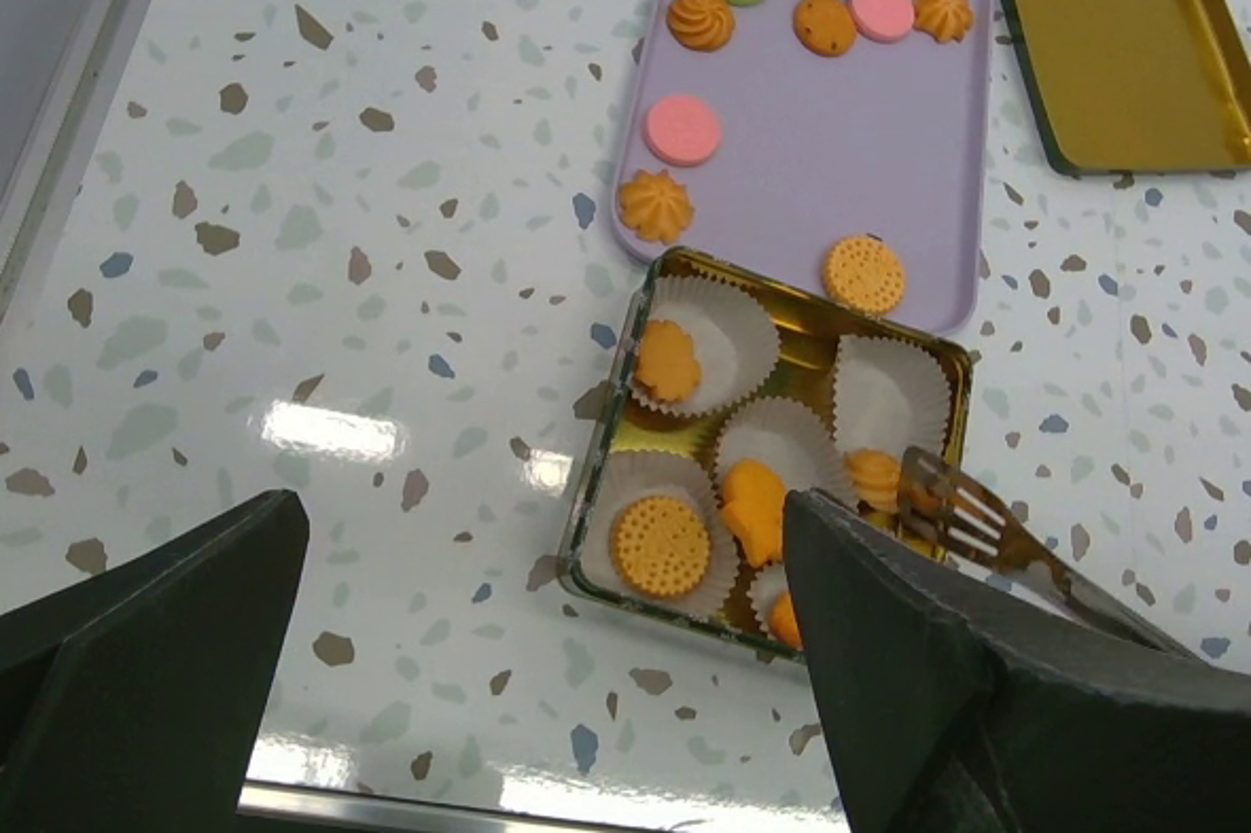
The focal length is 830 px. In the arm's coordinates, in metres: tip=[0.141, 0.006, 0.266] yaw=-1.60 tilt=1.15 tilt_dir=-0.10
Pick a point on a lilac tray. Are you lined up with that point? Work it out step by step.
Lilac tray: pixel (861, 140)
Where the gripper would land if lowered straight down: (473, 579)
Offset right in the picture ≈ 0.223 m
Offset up in the picture ≈ 0.262 m
Picture right, in the arm's axes = (cos(yaw), sin(yaw)) = (cos(-1.60), sin(-1.60)) = (-0.029, -1.000)
Picture up, in the arm's axes = (-sin(yaw), cos(yaw)) = (1.000, -0.029)
Move = offset right × picture right + offset up × picture up = 0.223 × (-0.029, -1.000) + 0.262 × (1.000, -0.029) = (0.256, -0.231) m
New position = tip + move = (0.141, 0.006) + (0.256, -0.231) = (0.397, -0.225) m
Distance to move = √(0.256² + (-0.231)²) = 0.345 m
Lined up (within 0.02 m)? 0.345 ≥ 0.02, so no
